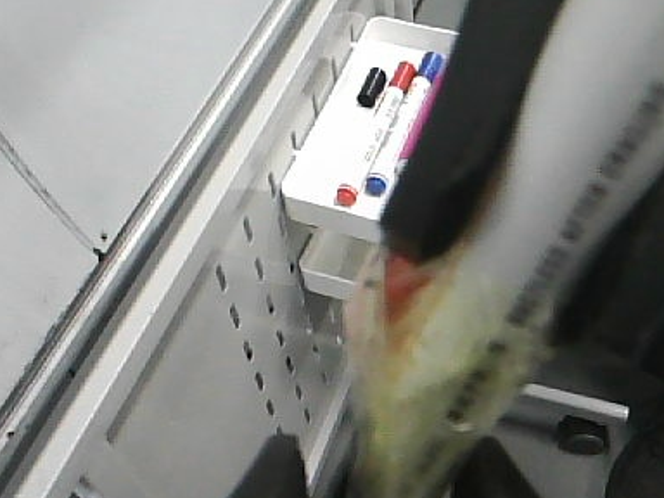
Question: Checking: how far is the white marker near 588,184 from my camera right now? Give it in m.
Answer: 0.073 meters

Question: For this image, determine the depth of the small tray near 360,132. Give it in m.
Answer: 0.635 meters

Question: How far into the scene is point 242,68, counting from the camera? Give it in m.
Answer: 0.477 meters

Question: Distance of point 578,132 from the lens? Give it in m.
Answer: 0.072 meters

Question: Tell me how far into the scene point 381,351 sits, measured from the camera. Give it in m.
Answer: 0.100 meters

